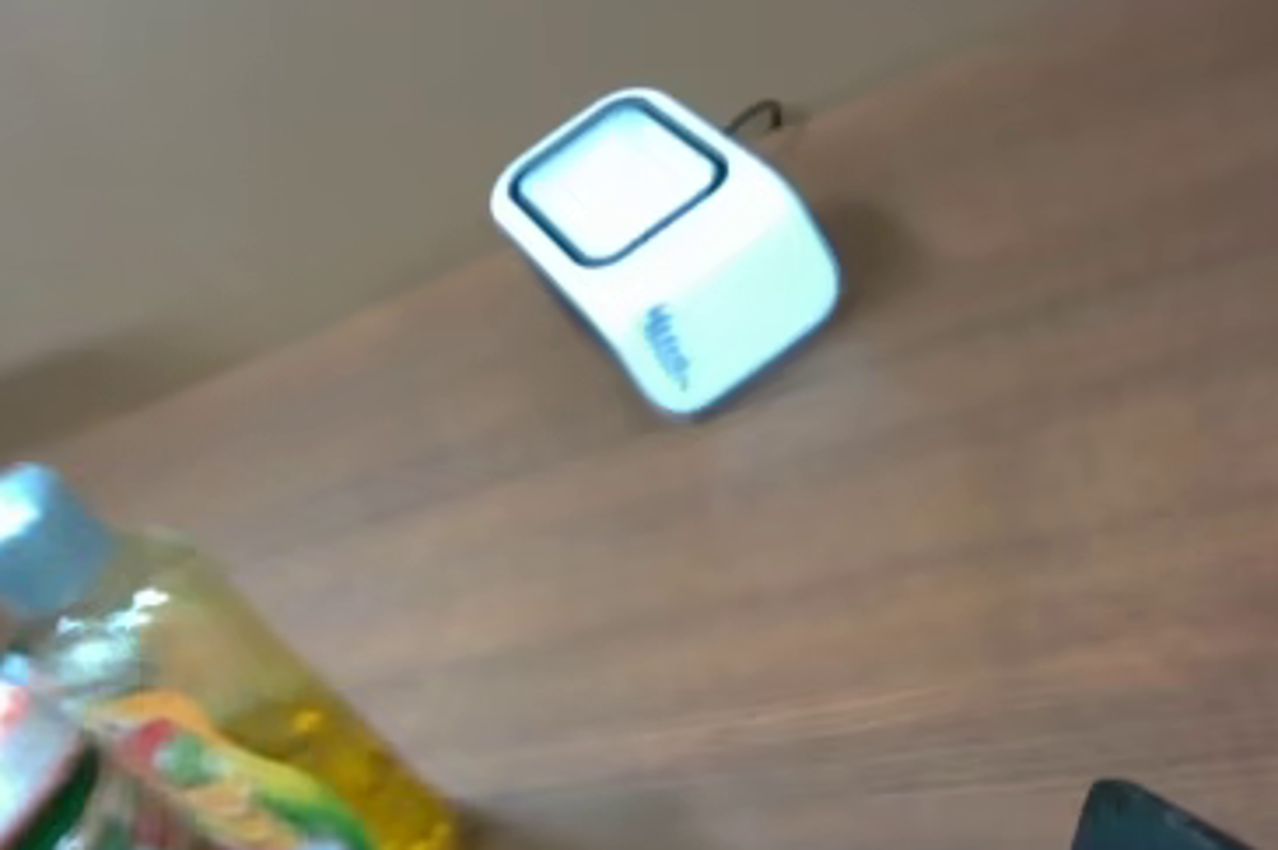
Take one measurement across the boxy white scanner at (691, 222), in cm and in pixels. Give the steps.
Real size ≈ 9.0 cm
Opposite edges: (584, 314), (763, 162)
Size in pixels = √((763 - 584)² + (314 - 162)²) = 235 px
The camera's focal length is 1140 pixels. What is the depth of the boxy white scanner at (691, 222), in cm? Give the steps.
Depth = focal length · real size / size in pixels = 1140 · 9.0 / 235 = 43.7 cm
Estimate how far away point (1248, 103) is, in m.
0.406
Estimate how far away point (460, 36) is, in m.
0.601
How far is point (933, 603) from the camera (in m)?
0.314
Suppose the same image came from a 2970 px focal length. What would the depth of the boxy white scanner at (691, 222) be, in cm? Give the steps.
Depth = focal length · real size / size in pixels = 2970 · 9.0 / 235 = 113.7 cm
